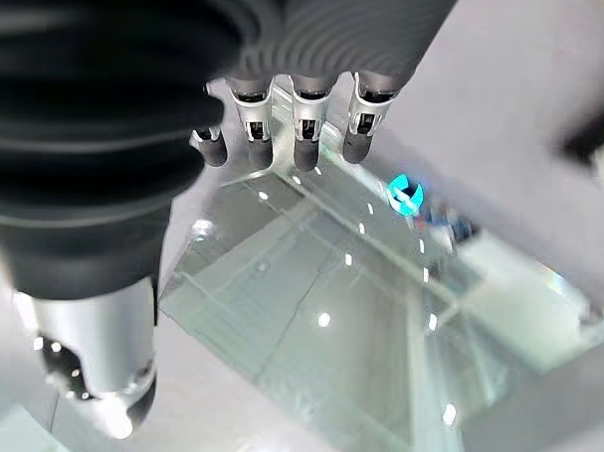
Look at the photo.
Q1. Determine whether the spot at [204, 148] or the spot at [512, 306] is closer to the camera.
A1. spot at [204, 148]

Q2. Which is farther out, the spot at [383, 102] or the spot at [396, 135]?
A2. spot at [396, 135]

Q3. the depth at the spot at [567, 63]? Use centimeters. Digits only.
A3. 42.1

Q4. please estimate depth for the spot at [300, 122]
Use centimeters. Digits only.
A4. 17.2

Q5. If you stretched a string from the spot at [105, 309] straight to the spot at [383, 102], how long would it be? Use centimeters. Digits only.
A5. 13.9

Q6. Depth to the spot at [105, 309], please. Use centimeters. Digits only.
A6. 6.1

